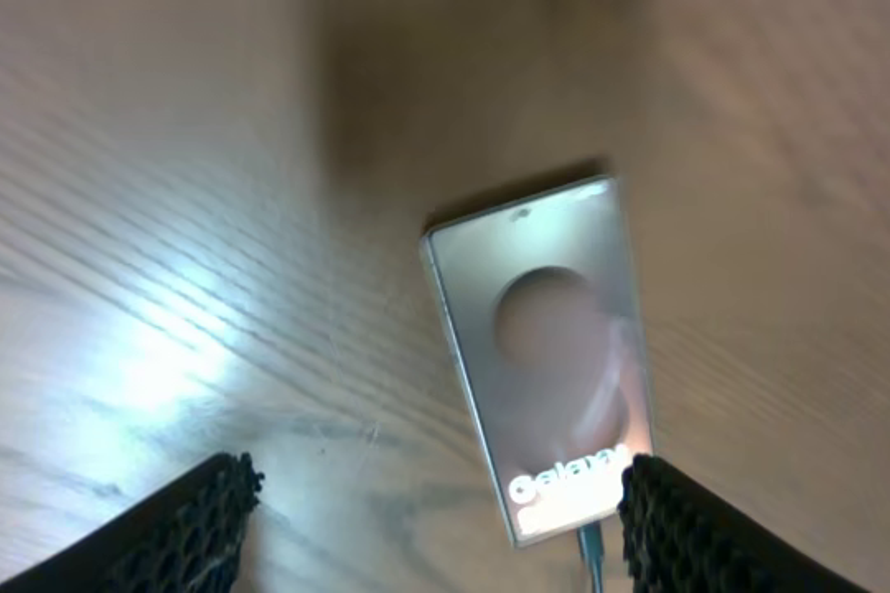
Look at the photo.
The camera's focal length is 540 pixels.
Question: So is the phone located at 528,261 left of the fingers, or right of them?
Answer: Right.

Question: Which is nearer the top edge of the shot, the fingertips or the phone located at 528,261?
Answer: The phone located at 528,261.

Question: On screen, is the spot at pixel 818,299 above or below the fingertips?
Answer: Above.

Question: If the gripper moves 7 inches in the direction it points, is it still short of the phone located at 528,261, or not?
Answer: No.

